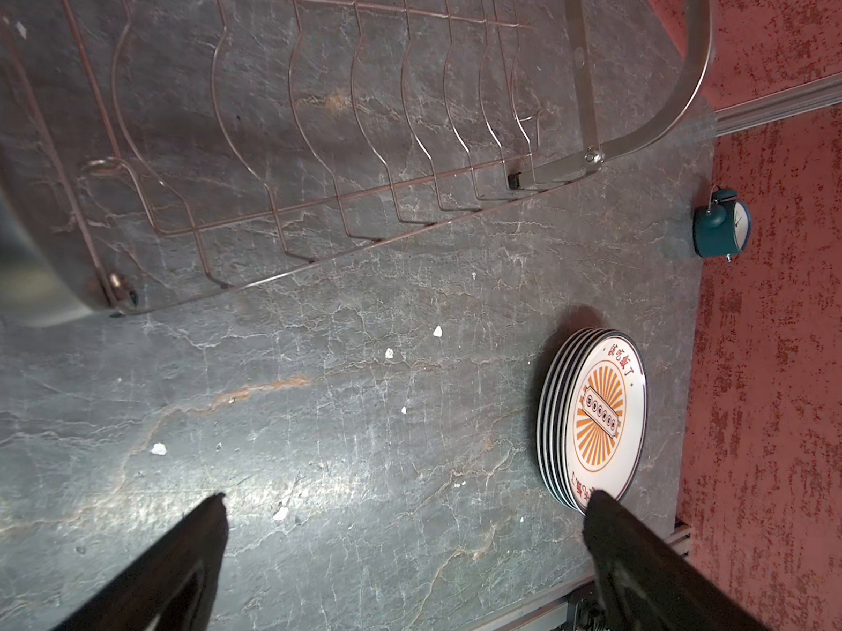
Which side edge of the image, left or right, would the teal alarm clock reach first if pushed sideways along the shortest route out?
right
To slide the teal alarm clock away from the centre of the photo, which side of it should you push on, right or left?
left
